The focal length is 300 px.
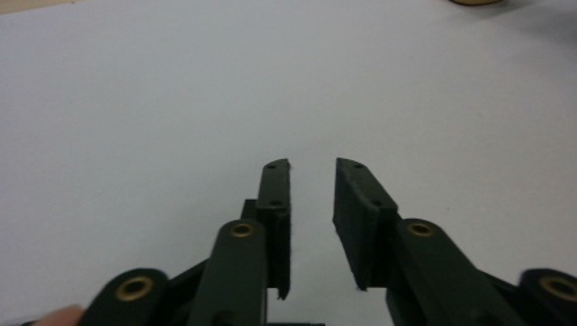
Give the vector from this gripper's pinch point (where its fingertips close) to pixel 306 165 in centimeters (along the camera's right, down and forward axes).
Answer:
(0.2, -0.6, 7.4)

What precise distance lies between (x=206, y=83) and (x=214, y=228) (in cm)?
12.4

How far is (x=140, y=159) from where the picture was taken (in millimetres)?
185

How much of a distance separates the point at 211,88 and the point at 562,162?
0.251 m

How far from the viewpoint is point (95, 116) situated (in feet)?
0.675

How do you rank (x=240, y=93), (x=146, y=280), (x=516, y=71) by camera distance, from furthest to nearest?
(x=516, y=71), (x=240, y=93), (x=146, y=280)

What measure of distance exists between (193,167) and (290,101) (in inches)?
3.43

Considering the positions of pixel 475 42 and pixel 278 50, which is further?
pixel 475 42

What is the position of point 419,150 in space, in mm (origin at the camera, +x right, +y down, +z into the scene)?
(88, -9, 197)

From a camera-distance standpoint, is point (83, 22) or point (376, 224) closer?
point (376, 224)

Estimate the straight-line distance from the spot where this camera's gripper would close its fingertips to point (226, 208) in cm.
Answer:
7.2

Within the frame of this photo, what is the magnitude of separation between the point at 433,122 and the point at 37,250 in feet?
0.829

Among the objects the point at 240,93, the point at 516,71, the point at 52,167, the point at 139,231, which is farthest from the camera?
the point at 516,71

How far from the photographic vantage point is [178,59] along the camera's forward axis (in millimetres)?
249

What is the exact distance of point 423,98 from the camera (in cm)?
22.9

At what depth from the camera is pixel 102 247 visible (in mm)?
151

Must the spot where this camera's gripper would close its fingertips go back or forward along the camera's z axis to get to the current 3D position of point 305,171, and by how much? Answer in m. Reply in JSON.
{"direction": "forward", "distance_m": 0.070}

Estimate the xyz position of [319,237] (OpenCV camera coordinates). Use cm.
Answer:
(1.6, 4.0, 15.8)

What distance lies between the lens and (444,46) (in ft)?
0.905

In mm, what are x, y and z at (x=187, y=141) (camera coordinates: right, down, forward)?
(-67, -14, 195)

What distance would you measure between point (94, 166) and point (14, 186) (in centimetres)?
4.3

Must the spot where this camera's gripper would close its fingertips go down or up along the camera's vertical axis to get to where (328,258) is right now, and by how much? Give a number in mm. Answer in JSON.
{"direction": "down", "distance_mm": 42}

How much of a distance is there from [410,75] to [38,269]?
27.7 cm

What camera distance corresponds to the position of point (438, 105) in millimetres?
226

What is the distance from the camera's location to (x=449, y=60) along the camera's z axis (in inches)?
10.35

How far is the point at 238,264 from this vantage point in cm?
6.2

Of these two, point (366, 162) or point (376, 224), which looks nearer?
point (376, 224)
